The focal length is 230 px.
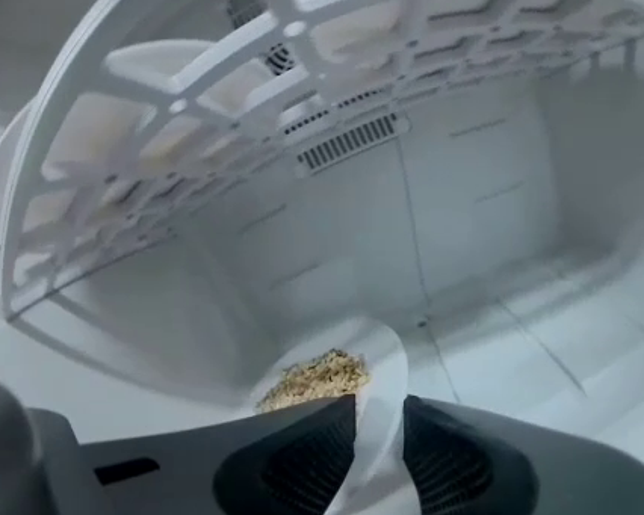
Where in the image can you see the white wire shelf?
[349,89]

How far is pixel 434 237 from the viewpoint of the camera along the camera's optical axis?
0.184m

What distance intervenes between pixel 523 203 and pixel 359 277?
0.557 ft

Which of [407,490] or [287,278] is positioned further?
[287,278]

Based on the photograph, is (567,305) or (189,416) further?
(189,416)

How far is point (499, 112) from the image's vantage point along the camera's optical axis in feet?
0.465

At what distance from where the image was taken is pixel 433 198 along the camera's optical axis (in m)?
0.176

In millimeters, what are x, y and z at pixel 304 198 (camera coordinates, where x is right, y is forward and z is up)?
(-16, 199, 50)

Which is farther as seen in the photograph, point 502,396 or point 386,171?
point 386,171

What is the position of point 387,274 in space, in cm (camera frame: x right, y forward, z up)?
(5.9, 20.1, -1.5)

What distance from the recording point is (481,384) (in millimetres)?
95

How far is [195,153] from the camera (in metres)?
0.099

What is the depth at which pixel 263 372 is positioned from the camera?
21.9 cm

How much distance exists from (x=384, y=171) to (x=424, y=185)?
3.5 cm

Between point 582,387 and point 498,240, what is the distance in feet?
0.476

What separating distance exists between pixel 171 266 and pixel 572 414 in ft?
0.953

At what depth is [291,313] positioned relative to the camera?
9.16 inches

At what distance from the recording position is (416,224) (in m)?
0.185
